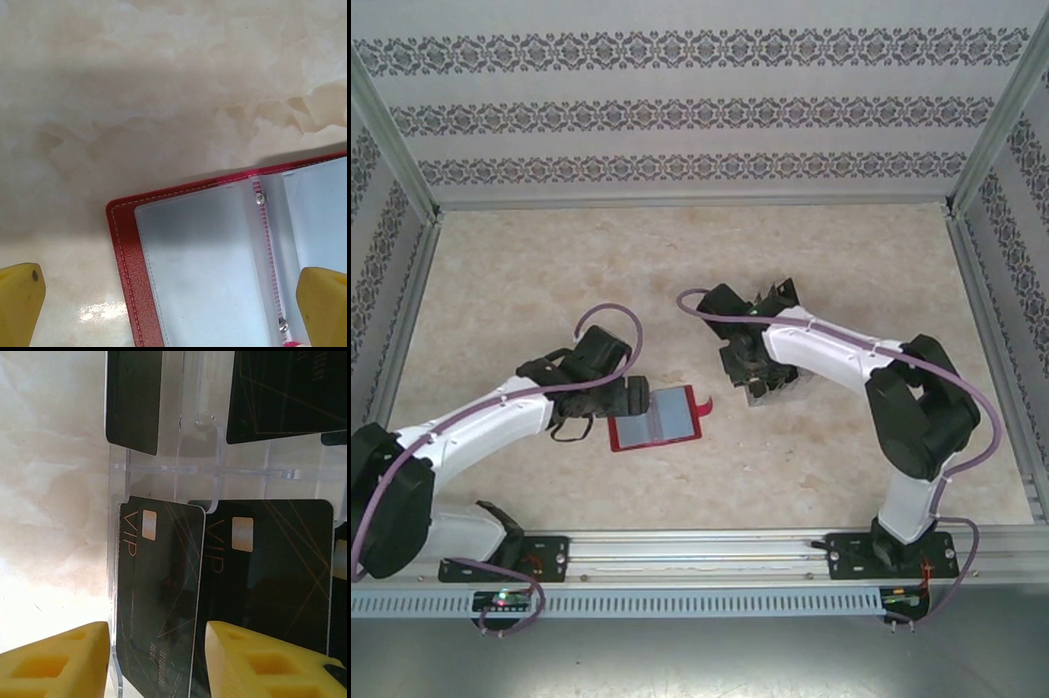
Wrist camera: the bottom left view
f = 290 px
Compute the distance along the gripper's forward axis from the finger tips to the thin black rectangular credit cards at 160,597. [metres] 0.015
